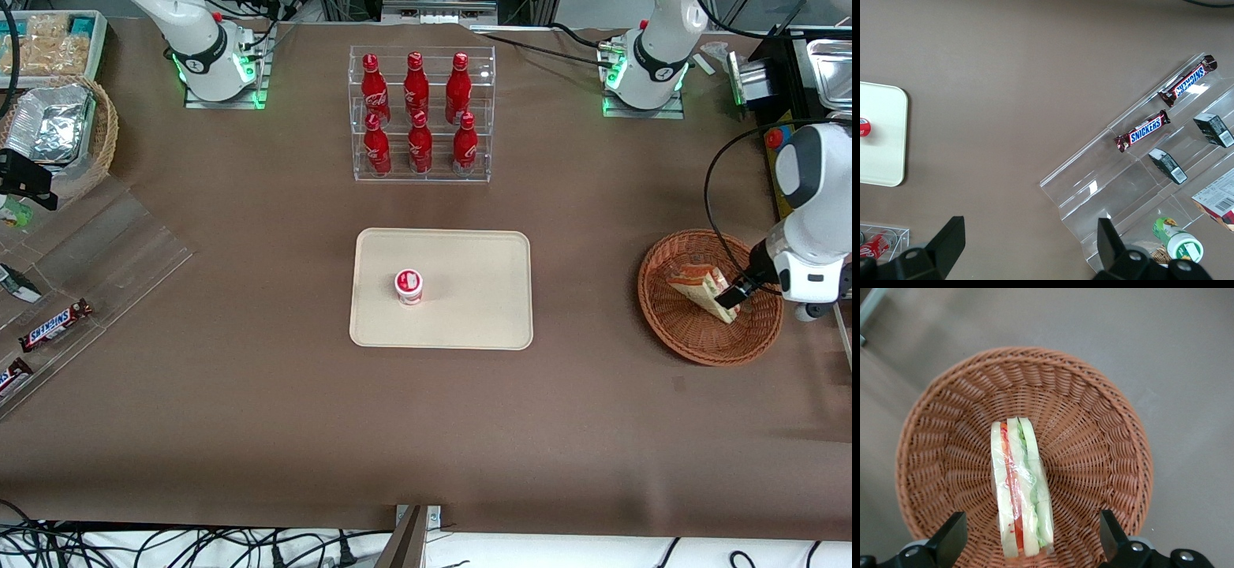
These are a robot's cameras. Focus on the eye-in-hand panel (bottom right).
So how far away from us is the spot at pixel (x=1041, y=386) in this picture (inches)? 11.6 in
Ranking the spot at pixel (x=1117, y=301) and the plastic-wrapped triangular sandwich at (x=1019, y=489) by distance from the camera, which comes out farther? the spot at pixel (x=1117, y=301)
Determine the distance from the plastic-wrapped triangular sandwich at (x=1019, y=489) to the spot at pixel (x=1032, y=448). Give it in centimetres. 5.0 cm
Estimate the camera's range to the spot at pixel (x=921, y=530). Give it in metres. 0.265 m
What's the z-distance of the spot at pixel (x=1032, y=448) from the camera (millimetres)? 247 mm
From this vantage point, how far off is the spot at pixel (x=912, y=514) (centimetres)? 26.2 cm
